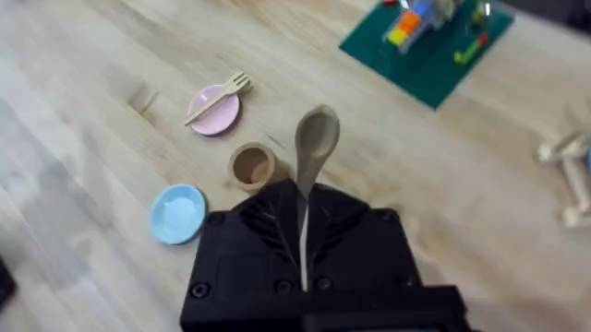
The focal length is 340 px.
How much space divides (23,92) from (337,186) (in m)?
0.60

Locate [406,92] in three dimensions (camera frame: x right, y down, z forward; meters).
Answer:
(0.136, -0.087, 0.429)

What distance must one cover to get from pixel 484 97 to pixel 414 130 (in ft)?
0.30

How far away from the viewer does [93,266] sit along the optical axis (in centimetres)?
45.5

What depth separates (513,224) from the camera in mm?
357

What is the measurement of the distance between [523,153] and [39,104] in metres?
0.74

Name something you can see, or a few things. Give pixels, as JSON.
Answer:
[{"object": "spoon", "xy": [317, 147]}]

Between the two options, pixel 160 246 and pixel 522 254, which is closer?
pixel 522 254

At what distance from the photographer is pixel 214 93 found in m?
0.50

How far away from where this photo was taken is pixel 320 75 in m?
0.47

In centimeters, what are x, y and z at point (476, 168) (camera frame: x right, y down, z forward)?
(20.0, 0.8, 38.3)

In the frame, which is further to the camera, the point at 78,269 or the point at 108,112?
the point at 108,112

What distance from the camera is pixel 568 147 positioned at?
35.3 cm

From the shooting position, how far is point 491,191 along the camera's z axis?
1.219 feet

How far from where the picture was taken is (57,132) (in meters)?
0.55

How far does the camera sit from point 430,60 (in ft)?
1.42

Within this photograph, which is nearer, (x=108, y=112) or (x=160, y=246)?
(x=160, y=246)

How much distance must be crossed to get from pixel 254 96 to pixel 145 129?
0.18 m
